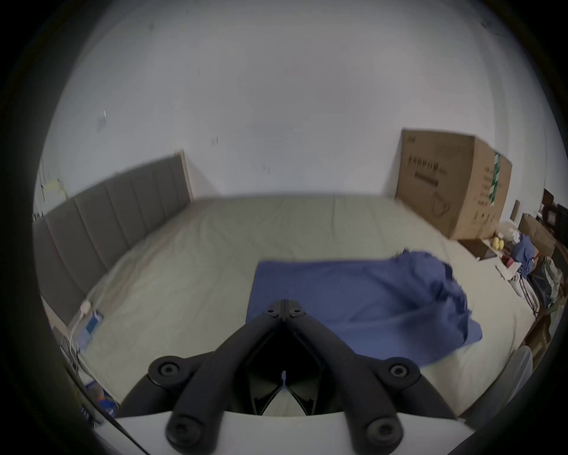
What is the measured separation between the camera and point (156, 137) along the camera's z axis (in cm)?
92.0

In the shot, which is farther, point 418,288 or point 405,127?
point 405,127

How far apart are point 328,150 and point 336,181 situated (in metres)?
0.21

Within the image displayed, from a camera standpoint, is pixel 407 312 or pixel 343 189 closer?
pixel 407 312

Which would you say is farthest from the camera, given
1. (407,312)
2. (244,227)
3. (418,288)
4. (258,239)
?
(244,227)

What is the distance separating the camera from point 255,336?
0.222 ft

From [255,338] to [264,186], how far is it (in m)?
1.09

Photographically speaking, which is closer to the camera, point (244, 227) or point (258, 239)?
point (258, 239)

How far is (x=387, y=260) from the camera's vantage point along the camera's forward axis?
0.46m

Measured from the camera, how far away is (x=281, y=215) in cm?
79.0

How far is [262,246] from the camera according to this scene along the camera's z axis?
579 millimetres

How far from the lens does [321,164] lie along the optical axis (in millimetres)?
1004

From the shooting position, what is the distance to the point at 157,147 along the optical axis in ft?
3.15

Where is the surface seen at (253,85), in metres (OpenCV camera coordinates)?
(-0.192, -0.871, 0.774)

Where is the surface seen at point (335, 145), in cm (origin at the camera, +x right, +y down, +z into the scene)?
(31.6, -51.7, 93.8)

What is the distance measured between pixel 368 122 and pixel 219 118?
0.95 meters

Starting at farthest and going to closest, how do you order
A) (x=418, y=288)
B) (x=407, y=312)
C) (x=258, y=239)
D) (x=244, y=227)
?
(x=244, y=227), (x=258, y=239), (x=418, y=288), (x=407, y=312)

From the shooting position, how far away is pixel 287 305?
0.324ft

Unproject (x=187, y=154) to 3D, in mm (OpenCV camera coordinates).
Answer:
(-695, -527, 999)

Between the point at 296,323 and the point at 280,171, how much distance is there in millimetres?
1055

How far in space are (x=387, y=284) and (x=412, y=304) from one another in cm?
8.9

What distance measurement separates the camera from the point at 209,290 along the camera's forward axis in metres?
0.41

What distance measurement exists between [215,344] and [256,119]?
1.10 metres
